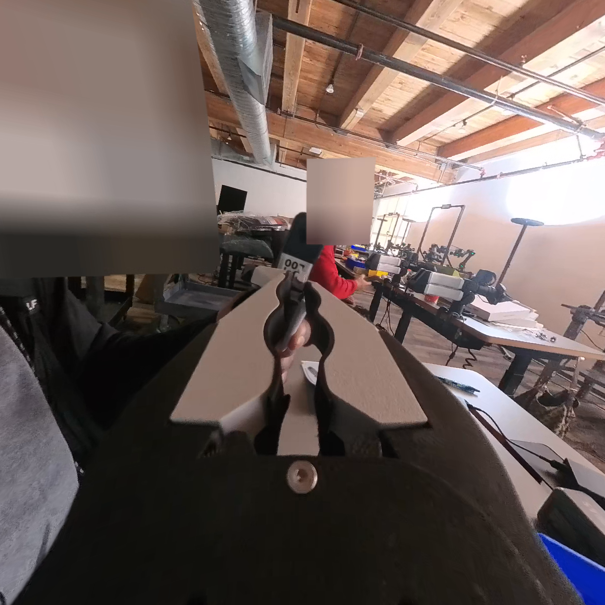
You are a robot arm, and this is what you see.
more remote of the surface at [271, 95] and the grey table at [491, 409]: surface at [271, 95]
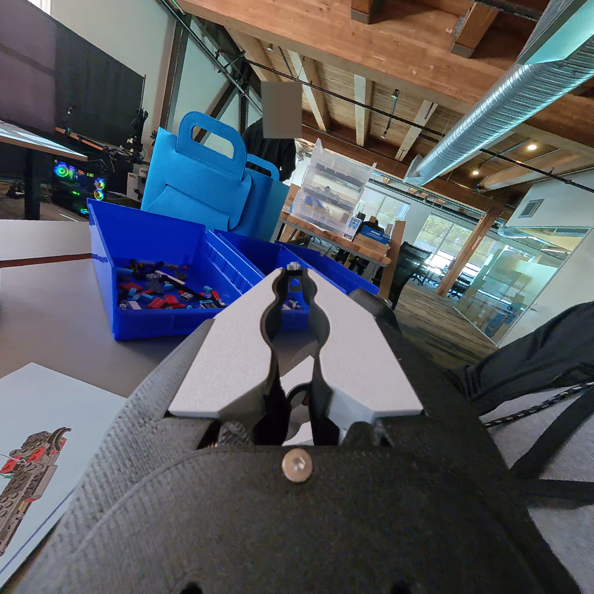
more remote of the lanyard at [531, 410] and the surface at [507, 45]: surface at [507, 45]
